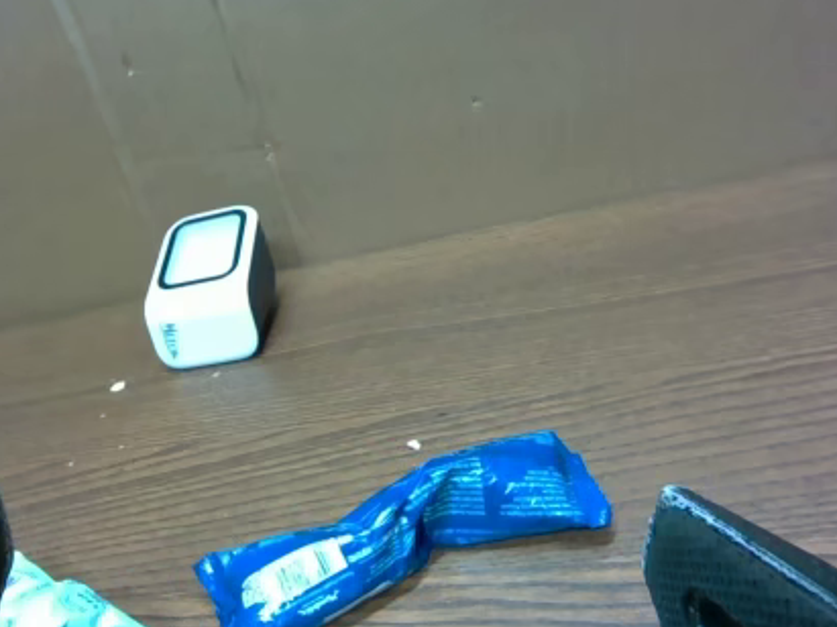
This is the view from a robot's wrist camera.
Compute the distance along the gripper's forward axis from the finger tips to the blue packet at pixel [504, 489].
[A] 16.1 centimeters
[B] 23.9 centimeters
[A]
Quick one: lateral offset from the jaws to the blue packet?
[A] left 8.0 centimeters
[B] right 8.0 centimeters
[B]
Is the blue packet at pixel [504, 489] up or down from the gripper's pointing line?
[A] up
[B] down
[B]
